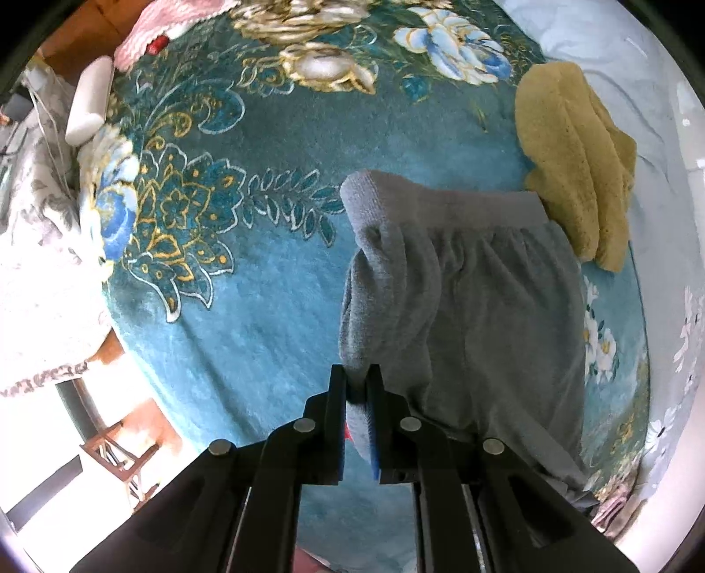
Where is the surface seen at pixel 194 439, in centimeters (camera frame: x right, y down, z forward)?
(-17.6, 15.1, 23.6)

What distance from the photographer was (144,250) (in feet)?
0.718

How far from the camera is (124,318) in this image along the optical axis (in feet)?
0.722

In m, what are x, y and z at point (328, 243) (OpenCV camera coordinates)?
(-0.023, -0.055, 0.244)

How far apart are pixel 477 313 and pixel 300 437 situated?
0.196 meters

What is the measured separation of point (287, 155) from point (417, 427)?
0.260 m

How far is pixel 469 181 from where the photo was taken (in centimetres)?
25.4

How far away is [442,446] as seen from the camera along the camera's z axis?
0.066 metres

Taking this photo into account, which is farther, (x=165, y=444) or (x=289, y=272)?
(x=165, y=444)

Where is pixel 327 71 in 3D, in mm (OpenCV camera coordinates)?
(-30, -274, 231)

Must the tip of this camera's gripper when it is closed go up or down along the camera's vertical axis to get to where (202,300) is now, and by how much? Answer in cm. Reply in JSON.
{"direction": "up", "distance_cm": 3.8}

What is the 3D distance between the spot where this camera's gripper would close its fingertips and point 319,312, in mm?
123

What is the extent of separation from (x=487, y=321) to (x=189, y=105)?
1.331ft

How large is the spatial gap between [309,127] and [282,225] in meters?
0.112

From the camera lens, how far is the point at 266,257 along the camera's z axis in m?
0.238

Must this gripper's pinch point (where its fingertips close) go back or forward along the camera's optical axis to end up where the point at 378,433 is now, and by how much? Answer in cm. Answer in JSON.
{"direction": "back", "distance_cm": 5.5}

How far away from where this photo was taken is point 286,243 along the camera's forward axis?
0.240 meters

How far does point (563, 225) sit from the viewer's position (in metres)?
0.245

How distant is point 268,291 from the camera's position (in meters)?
0.240

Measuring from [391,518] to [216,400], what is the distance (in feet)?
0.842

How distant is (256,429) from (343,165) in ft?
0.922

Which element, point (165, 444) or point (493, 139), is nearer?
point (493, 139)

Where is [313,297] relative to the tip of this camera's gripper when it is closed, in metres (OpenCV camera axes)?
(-0.036, -0.040, 0.115)

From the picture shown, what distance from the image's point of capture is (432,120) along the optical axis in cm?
24.7

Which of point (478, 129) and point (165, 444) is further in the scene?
point (165, 444)
